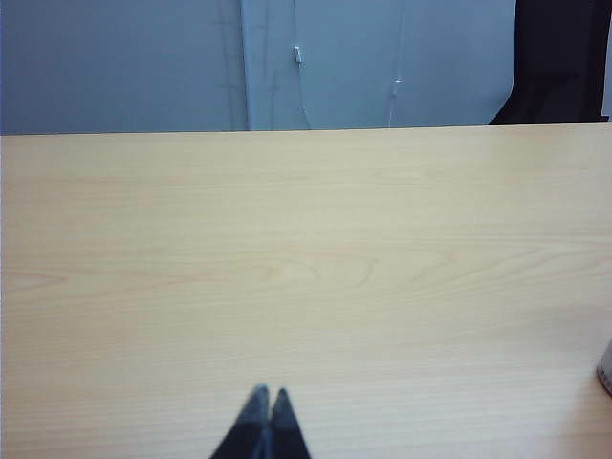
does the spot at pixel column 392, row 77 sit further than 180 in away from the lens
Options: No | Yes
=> No
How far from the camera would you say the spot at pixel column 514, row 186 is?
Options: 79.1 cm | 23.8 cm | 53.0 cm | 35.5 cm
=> 53.0 cm
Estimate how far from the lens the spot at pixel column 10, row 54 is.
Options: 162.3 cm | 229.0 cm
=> 162.3 cm
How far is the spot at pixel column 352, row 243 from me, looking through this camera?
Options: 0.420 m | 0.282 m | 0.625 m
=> 0.420 m
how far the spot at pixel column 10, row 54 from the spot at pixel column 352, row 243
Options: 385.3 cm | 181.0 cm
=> 181.0 cm
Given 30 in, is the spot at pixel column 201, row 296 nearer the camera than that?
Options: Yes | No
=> Yes
